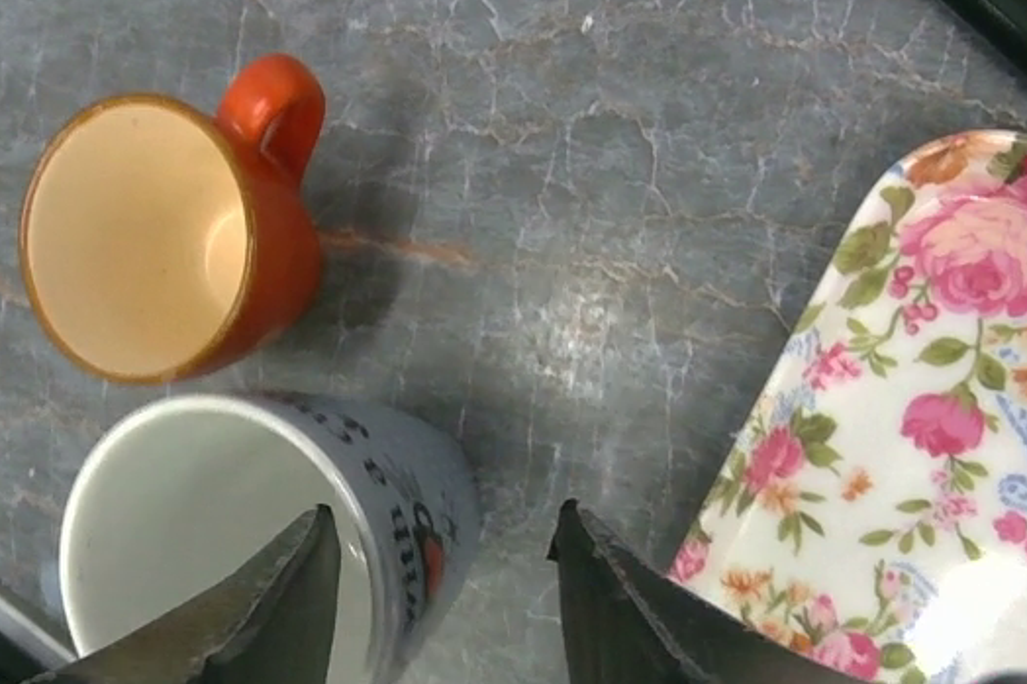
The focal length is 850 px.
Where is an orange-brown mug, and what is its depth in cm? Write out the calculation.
Position in the image: (169, 247)
Edge pixels: (21, 272), (298, 197)
Size in the image = √((298 − 21)² + (272 − 197)²) = 287 px
Actual size ≈ 6.7 cm
Distance = focal length × actual size ÷ size in the image = 850 × 6.7 ÷ 287 = 19.8 cm
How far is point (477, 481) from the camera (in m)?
0.22
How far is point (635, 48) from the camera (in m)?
0.20
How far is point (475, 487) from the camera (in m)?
0.22
